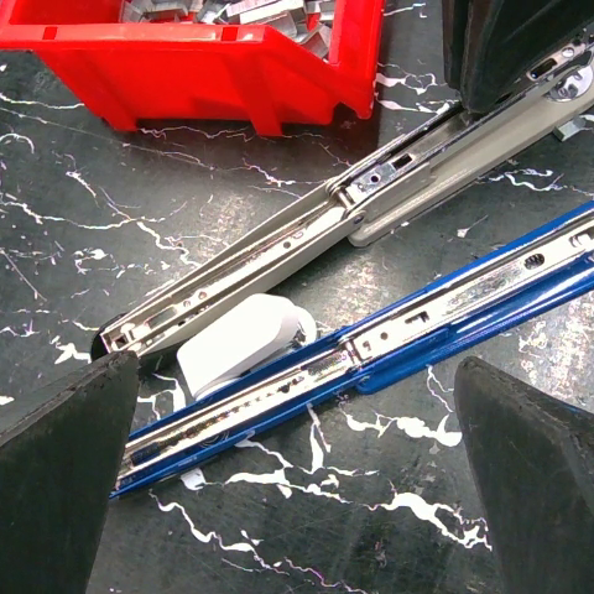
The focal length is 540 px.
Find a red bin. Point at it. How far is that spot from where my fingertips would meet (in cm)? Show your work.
Where the fingertips would meet: at (293, 366), depth ≈ 14.9 cm
Red bin: at (163, 71), depth ≈ 25.9 cm
Forward = object depth − fingertip depth = 25.9 − 14.9 = 11.0 cm
Right of the fingertips ≈ -6.5 cm
Down from the fingertips ≈ -13.0 cm
Straight-line distance = √(forward² + right² + down²) = √(11.0² + (-6.5)² + (-13.0)²) = 18.2 cm
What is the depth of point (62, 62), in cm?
26.2
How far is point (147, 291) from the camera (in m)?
0.289
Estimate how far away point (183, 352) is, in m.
0.244
